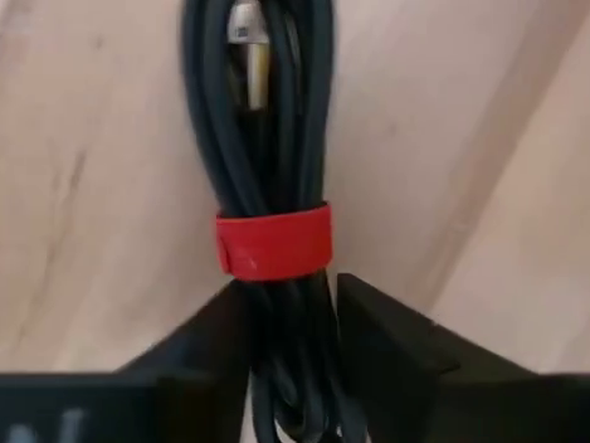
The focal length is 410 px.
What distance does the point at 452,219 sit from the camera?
0.116 m

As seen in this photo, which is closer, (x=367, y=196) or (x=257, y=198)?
(x=257, y=198)

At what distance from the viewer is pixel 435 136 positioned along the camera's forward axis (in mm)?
112

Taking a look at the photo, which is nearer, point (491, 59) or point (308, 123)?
point (308, 123)

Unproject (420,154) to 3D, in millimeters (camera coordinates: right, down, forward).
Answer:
(33, -18, 112)

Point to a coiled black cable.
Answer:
(263, 144)

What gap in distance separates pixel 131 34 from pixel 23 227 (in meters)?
0.054

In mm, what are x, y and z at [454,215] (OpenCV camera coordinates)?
(44, -2, 116)

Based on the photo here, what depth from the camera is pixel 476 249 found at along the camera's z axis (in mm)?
118

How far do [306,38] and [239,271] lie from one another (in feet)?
0.173

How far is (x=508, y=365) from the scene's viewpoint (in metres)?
0.064

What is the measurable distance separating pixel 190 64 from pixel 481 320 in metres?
0.105

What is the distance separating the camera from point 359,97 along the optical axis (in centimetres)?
10.7

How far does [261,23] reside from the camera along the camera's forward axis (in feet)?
0.288

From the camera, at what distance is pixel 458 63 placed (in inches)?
4.34

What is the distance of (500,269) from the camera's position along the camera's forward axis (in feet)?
0.396

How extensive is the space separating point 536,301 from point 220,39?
0.113m
